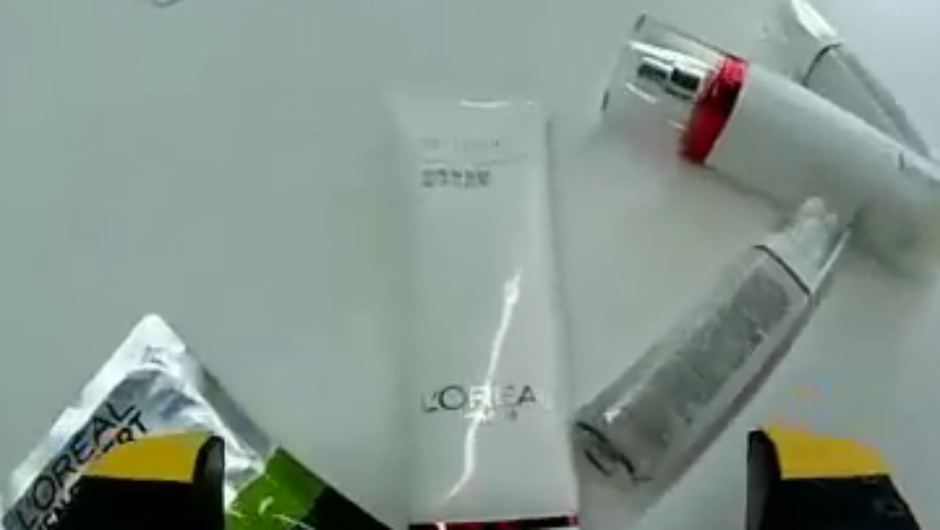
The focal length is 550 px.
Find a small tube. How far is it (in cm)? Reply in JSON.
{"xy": [492, 481], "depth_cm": 11.7}
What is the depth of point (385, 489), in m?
0.137
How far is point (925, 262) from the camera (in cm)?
18.1
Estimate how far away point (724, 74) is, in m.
0.193
